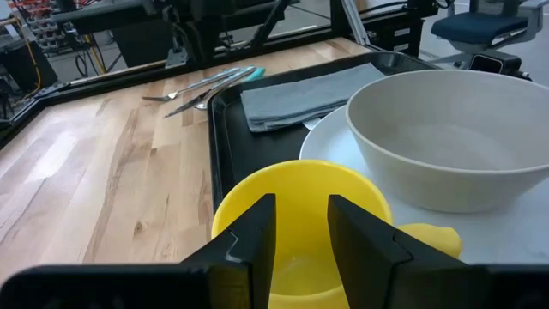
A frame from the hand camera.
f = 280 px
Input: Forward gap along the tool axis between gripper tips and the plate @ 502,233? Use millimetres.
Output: Still 81 millimetres.
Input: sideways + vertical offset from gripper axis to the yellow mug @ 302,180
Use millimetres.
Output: The gripper should go 6 millimetres right and 22 millimetres down.
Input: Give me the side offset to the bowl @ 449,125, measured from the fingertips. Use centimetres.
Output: About 17.4 centimetres right.
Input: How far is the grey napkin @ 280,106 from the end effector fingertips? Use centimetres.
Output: It measures 32.4 centimetres.
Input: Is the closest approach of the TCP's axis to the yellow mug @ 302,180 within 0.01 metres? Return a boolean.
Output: False
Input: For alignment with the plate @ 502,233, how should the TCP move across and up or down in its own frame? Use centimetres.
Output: The alignment correction needed for the plate @ 502,233 in the tool frame is 16.1 centimetres right and 7.0 centimetres down.
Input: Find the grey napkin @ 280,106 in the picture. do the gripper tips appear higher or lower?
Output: The gripper tips are lower in the picture.
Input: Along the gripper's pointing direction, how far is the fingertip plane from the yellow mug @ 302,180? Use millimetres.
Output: Approx. 72 millimetres.
